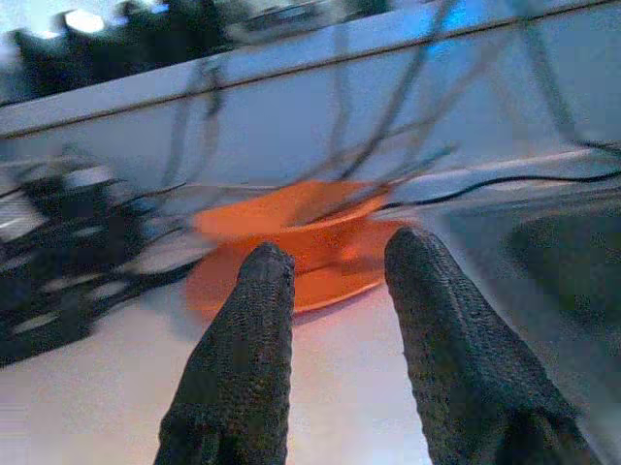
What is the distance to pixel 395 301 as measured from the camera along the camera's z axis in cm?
9.9

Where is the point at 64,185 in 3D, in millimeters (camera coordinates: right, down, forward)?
(-317, -65, 495)

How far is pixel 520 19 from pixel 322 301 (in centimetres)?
37.6

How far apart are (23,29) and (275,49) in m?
0.409

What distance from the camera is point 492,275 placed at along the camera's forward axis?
304 millimetres

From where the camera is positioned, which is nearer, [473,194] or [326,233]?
[326,233]

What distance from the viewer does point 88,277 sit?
0.460 meters

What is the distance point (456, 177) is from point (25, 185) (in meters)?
0.546

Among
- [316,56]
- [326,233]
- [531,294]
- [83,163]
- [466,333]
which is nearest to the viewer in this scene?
[466,333]

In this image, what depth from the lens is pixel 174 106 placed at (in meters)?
0.505

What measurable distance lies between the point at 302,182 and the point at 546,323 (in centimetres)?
31.1

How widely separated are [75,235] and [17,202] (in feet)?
0.244

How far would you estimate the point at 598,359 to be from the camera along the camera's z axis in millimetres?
199

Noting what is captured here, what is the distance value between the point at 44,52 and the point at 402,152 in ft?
1.787

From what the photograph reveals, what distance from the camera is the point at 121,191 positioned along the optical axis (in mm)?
526

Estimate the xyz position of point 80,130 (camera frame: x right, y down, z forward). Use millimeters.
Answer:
(-328, -149, 545)

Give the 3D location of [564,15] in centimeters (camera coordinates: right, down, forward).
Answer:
(26.7, -23.6, 41.4)

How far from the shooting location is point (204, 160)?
533mm

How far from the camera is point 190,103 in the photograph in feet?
1.642

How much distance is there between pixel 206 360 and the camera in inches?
2.56

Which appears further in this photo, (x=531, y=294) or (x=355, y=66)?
(x=355, y=66)

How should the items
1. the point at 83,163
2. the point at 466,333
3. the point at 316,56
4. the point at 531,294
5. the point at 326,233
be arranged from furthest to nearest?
1. the point at 83,163
2. the point at 316,56
3. the point at 326,233
4. the point at 531,294
5. the point at 466,333

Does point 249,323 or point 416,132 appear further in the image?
point 416,132
